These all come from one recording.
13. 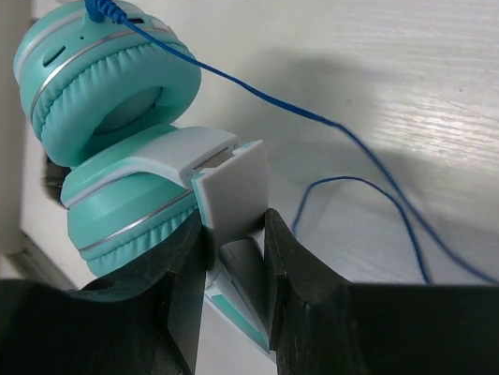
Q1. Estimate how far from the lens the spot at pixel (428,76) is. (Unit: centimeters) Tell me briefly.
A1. Its depth is about 18.1 cm.

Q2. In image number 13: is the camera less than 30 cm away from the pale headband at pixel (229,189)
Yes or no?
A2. yes

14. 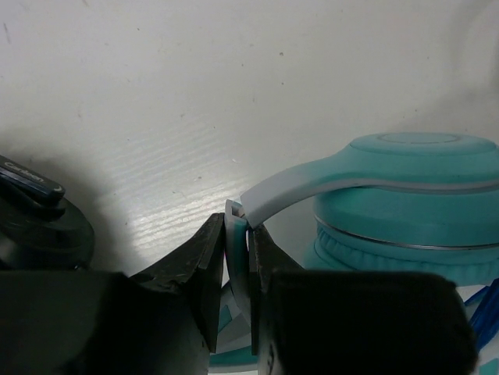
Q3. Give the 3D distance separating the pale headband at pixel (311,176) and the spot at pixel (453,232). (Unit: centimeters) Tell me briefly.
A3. 5.3 cm

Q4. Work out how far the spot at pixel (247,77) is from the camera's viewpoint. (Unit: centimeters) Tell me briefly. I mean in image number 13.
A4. That's 25.8 cm.

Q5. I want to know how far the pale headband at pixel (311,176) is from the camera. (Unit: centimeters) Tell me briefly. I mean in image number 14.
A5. 12.0 cm, roughly.

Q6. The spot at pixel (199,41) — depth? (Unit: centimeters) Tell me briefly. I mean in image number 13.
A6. Depth: 28.9 cm.

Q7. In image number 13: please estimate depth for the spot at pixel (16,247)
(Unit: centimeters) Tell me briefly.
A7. Somewhere near 63.1 cm.

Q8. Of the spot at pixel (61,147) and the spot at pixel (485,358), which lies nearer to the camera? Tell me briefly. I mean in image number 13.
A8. The spot at pixel (485,358) is closer to the camera.

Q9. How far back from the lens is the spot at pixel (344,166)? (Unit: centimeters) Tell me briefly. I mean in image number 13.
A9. The spot at pixel (344,166) sits about 21.5 cm away.

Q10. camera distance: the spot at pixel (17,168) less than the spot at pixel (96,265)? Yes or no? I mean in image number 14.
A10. yes

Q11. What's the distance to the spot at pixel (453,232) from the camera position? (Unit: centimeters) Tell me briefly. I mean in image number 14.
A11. About 10.7 cm from the camera.

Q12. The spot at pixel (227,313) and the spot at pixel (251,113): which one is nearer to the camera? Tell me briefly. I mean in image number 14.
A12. Should be the spot at pixel (227,313).

